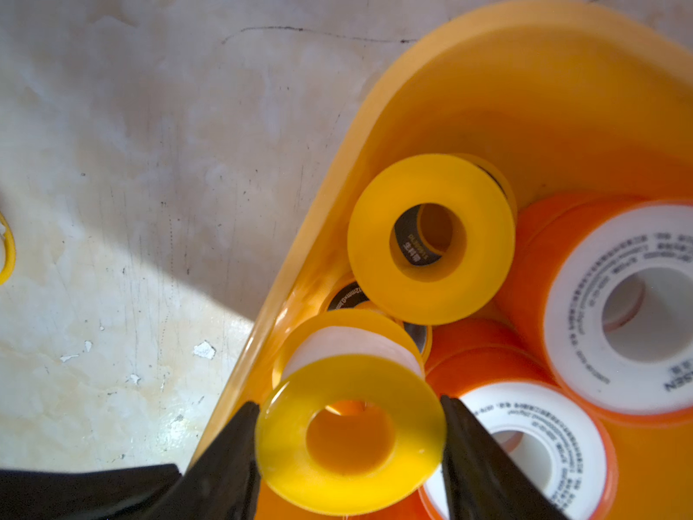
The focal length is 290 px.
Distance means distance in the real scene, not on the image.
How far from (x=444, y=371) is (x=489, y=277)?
0.045 m

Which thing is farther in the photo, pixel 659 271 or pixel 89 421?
pixel 89 421

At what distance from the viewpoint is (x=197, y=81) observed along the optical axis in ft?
0.477

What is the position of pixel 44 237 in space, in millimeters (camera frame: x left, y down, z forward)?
(179, -13, 175)

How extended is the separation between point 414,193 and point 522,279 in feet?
0.175

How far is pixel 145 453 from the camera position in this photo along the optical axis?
0.668 feet

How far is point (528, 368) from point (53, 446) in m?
0.306

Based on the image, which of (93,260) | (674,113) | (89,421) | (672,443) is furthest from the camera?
(89,421)

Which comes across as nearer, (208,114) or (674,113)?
(674,113)

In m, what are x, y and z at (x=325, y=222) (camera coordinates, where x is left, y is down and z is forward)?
(0.006, -0.011, 0.090)

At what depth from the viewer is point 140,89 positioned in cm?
15.0

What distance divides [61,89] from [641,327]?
0.934 feet

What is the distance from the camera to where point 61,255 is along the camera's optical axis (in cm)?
17.7

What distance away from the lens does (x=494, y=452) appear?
0.231 feet

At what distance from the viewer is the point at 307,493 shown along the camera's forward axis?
0.095 meters

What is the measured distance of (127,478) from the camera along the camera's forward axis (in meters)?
0.103

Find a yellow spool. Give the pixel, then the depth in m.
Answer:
[418, 440], 0.093 m

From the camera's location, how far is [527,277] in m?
0.109
